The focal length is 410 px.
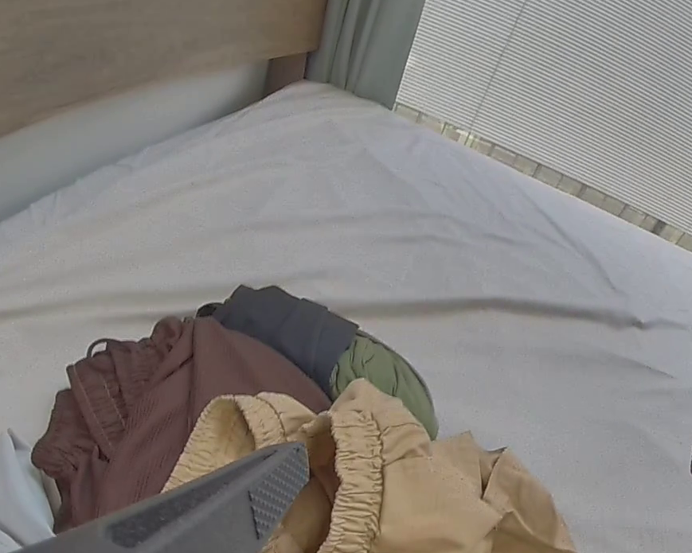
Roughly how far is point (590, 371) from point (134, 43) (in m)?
0.851

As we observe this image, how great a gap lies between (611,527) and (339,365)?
33.5 centimetres

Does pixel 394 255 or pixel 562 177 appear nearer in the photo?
pixel 394 255

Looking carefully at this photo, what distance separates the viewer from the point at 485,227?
766 millimetres

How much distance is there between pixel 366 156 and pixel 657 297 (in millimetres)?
711

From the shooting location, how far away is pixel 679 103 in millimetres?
903

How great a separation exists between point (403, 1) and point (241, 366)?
1021 millimetres

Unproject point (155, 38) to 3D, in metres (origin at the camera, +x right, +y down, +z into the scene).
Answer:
(-0.337, -0.371, 0.625)

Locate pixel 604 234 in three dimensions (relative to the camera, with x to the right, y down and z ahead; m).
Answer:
(0.651, -0.102, 0.906)

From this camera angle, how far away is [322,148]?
2.763 feet

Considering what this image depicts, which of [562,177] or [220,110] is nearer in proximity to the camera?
[220,110]

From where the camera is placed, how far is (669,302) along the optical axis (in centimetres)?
70.8

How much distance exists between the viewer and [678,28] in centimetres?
79.3

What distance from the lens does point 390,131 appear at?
102.6 centimetres

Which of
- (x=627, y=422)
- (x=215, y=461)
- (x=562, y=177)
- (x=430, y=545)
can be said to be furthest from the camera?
(x=562, y=177)

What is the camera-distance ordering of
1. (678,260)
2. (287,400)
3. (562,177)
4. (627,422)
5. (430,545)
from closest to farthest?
(430,545) < (287,400) < (627,422) < (678,260) < (562,177)

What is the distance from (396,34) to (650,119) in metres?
0.825

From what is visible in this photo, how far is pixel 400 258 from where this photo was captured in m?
0.622

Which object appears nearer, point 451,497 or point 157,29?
point 451,497

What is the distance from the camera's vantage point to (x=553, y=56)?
3.257 feet

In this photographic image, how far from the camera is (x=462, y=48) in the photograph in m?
1.084

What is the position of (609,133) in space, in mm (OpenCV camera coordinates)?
(791, -447, 1042)

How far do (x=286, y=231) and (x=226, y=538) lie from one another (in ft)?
1.807
